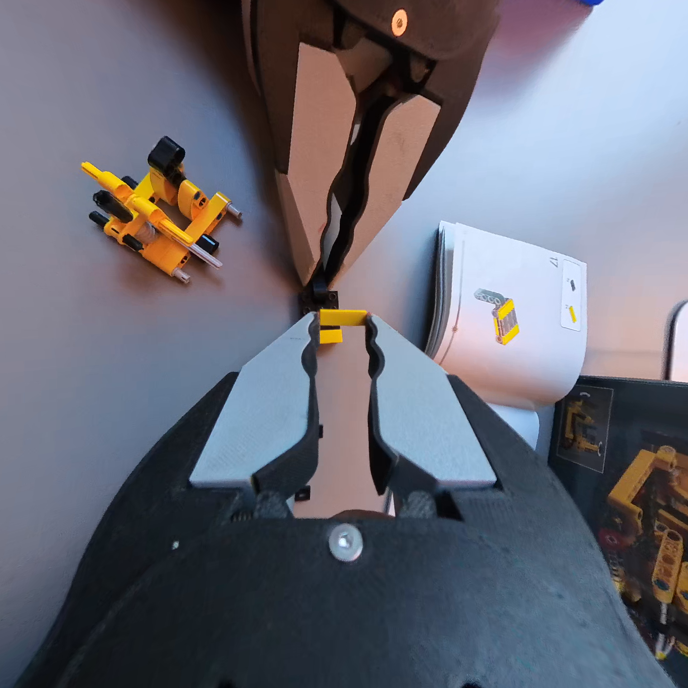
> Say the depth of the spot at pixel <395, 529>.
about 5.1 centimeters
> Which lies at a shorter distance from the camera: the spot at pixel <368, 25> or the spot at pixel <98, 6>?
the spot at pixel <368, 25>
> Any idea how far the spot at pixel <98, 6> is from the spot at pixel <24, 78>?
about 5.7 centimeters
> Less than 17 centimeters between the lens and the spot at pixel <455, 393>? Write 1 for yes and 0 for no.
1
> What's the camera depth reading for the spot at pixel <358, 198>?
about 14.6 centimeters
